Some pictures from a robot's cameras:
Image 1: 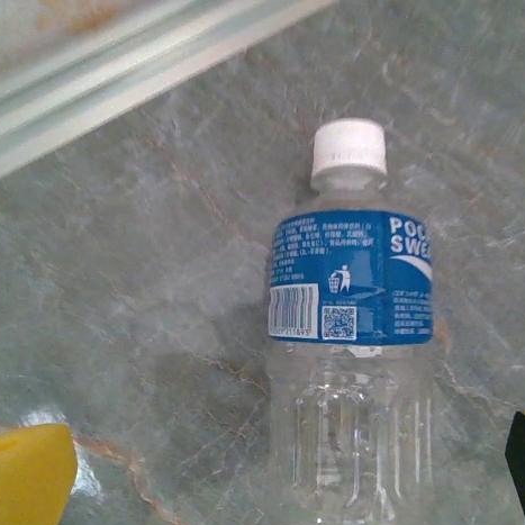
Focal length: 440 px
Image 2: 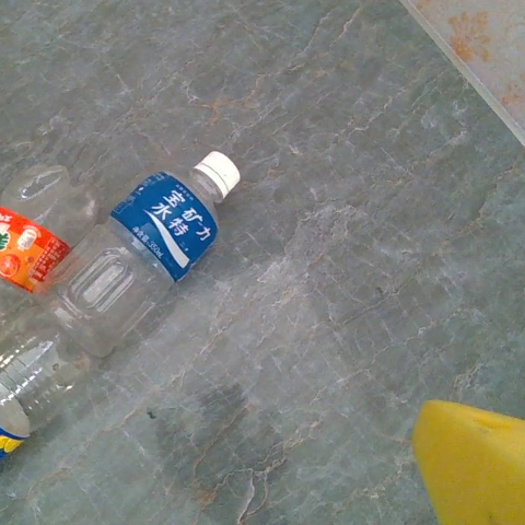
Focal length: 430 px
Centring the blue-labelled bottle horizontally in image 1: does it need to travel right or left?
left
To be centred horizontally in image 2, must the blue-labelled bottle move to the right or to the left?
right
